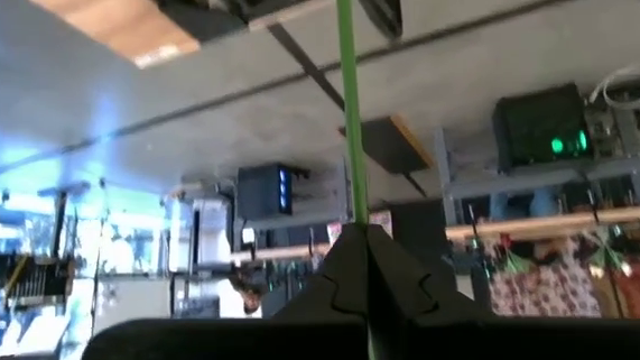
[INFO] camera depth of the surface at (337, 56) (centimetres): 185
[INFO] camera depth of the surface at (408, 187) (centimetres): 427
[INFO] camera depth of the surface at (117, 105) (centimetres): 223
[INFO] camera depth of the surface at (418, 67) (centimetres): 197
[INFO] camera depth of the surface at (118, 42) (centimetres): 41
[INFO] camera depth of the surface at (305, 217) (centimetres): 327
